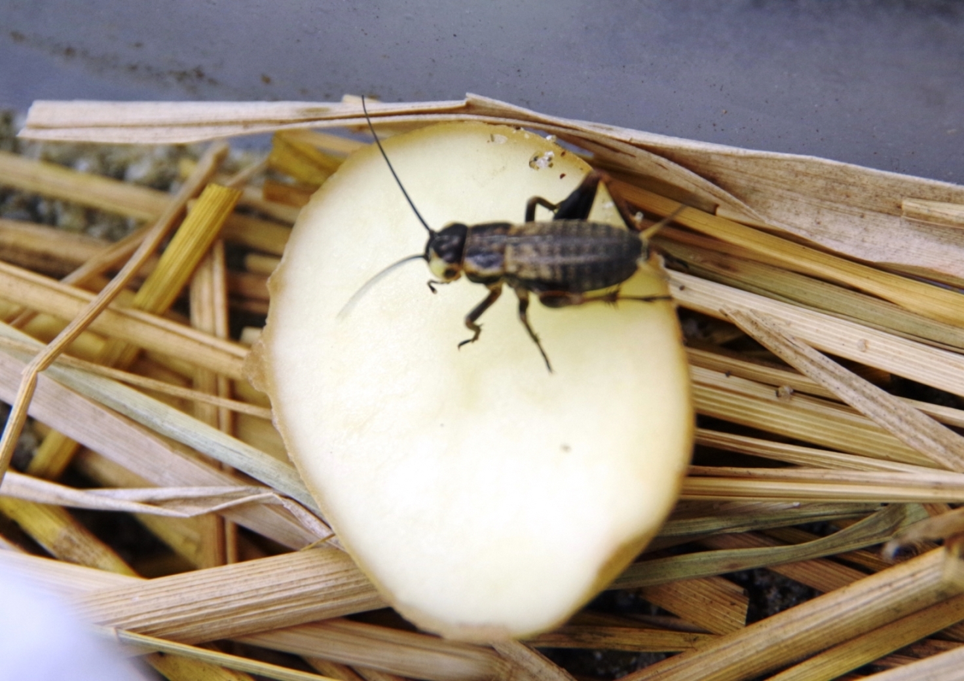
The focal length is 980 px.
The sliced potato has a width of 3.7 cm.
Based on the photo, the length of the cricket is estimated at 2.4 cm.
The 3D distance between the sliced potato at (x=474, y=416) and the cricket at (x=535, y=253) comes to 1.6 cm.
